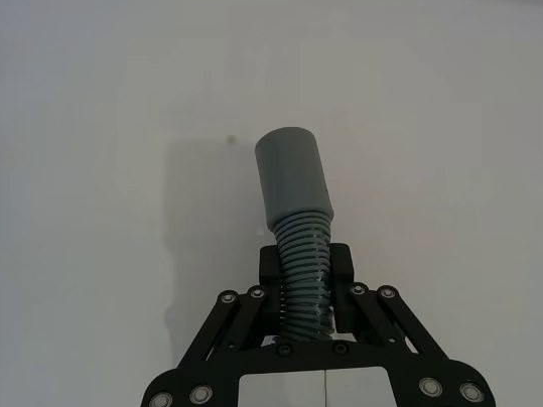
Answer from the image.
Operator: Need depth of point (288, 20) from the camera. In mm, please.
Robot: I'd say 212 millimeters.
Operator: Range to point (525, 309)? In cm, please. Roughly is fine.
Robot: 16 centimeters or so.
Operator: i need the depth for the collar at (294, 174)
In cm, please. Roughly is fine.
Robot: It's roughly 17 centimeters from the lens.
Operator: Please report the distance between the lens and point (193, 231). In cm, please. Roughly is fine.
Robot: About 17 centimeters.
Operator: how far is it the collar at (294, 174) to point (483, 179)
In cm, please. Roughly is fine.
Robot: ~9 centimeters
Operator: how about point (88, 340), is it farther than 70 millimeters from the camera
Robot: yes
